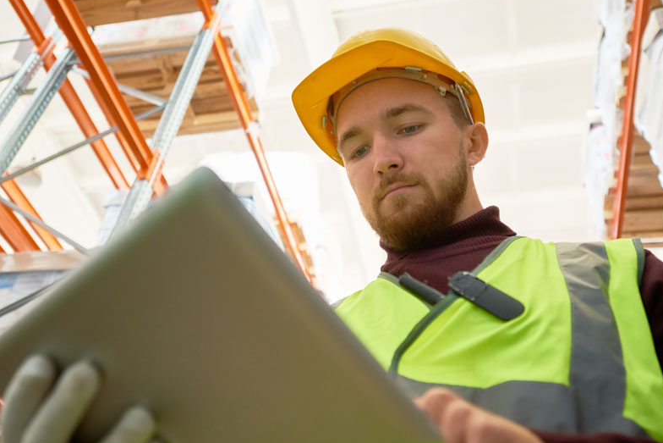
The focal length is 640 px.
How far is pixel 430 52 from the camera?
2.40 meters

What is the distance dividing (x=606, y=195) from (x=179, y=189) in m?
6.66

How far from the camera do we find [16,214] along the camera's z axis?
7776mm

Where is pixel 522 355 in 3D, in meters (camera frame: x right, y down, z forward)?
(0.39, 0.27, 1.30)

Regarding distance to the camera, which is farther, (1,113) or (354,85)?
(1,113)

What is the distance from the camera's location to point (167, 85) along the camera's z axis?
657 centimetres

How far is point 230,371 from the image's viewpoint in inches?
34.6

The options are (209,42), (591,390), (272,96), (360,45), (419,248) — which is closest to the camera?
(591,390)

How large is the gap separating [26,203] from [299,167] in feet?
11.1

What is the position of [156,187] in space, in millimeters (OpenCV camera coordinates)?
(-1340, -257, 4941)

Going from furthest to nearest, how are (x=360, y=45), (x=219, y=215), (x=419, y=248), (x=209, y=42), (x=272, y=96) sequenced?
(x=272, y=96) > (x=209, y=42) > (x=360, y=45) > (x=419, y=248) > (x=219, y=215)

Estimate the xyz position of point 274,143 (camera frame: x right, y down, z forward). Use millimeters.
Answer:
(-1075, -1467, 12183)

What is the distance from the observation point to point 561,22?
10076 millimetres

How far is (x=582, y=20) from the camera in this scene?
32.9 feet

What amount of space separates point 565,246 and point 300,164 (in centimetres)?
680

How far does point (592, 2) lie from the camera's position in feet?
32.0

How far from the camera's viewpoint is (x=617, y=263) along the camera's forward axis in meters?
1.52

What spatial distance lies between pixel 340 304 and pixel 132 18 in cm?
433

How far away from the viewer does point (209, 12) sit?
542 centimetres

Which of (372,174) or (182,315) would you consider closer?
(182,315)

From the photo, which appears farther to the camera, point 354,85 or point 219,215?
point 354,85

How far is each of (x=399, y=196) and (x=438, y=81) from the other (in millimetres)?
640

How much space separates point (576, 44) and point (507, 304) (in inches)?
397
